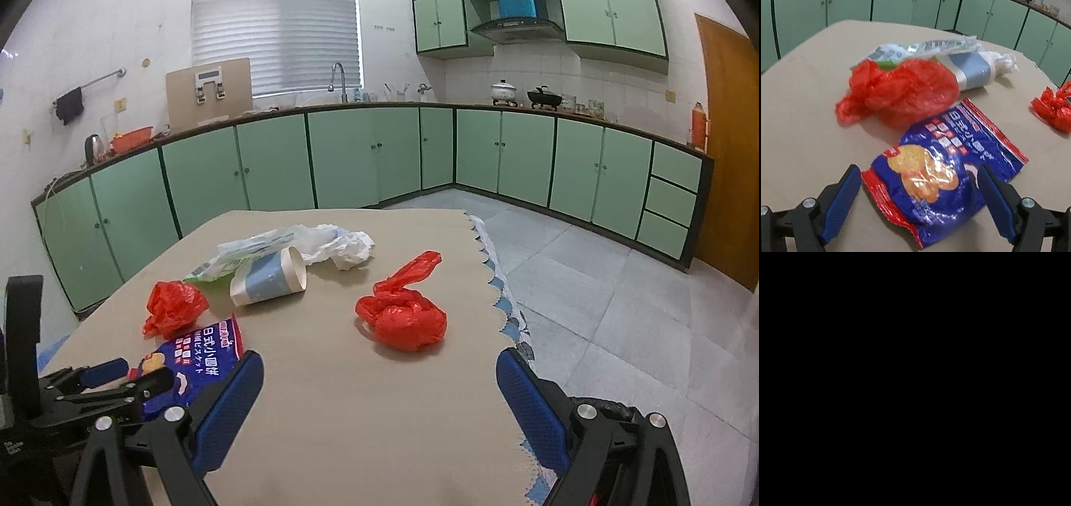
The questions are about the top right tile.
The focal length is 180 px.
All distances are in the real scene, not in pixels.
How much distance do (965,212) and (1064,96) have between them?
0.743 feet

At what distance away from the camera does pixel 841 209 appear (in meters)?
0.080

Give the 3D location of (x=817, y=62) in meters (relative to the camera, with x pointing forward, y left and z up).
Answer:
(0.248, 0.160, 0.101)

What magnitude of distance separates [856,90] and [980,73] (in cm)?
14.8

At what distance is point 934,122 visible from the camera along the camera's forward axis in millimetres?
157

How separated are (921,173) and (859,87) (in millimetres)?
94

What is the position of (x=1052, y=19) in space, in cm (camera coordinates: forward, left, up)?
(128.5, -149.6, 116.1)

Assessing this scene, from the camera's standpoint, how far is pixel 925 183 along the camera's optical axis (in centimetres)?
12.1

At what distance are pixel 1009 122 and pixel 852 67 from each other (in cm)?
22.8

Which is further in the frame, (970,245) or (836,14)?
(836,14)

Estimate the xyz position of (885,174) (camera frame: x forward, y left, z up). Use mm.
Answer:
(124, 22, -34)

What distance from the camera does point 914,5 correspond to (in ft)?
5.285

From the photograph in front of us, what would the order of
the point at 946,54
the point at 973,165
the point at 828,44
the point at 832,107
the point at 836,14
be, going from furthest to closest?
the point at 836,14 > the point at 828,44 > the point at 946,54 > the point at 832,107 > the point at 973,165

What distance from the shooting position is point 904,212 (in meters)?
0.107

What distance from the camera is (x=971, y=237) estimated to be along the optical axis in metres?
0.107

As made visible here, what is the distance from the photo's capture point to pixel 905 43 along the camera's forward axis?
1.121 feet

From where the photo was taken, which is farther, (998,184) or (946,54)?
(946,54)

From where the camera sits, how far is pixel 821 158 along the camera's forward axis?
0.451 ft

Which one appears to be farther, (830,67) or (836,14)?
(836,14)

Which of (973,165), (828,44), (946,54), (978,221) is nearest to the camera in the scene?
(978,221)

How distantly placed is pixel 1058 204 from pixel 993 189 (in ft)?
0.373

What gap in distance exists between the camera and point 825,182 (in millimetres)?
123

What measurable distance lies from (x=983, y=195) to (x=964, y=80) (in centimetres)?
14.0
